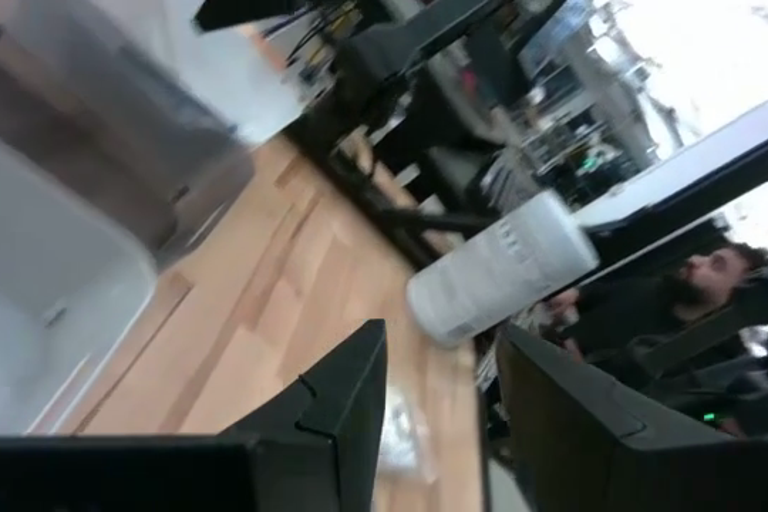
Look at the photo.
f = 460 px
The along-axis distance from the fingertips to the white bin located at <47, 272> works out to 109 millimeters.
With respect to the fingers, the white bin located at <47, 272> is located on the left.
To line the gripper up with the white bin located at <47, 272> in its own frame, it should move 182 millimeters left and 26 millimeters down.
